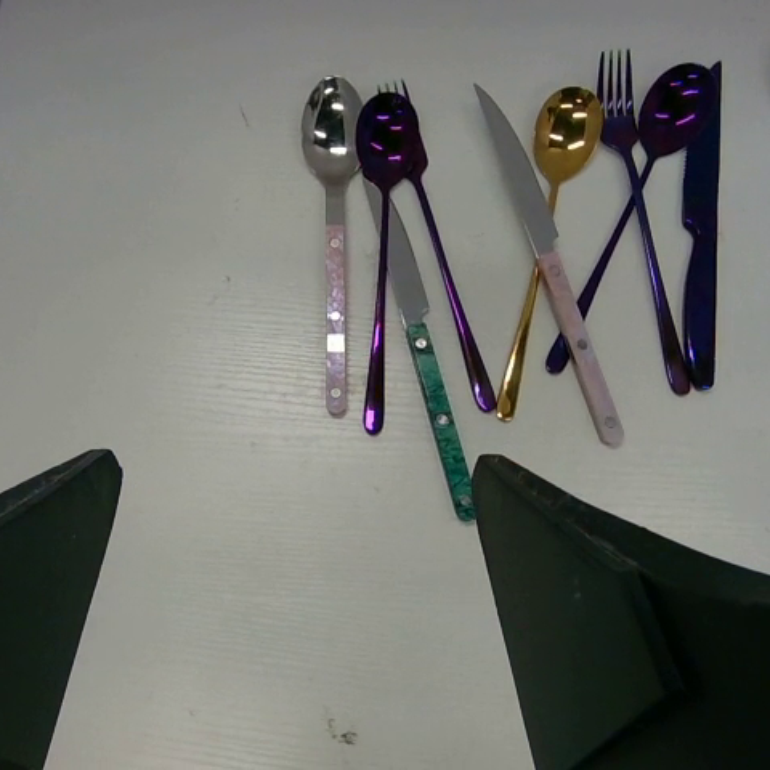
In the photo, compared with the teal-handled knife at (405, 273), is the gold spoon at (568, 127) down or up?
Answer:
up
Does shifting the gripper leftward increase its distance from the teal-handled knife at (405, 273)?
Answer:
yes
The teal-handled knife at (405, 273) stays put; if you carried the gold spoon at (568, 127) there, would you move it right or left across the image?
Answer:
left
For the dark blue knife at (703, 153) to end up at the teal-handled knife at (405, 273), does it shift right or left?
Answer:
left
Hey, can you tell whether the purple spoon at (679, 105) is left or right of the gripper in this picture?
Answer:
right
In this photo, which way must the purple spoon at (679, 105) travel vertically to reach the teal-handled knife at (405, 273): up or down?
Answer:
down
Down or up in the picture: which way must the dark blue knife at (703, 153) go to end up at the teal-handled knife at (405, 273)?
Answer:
down
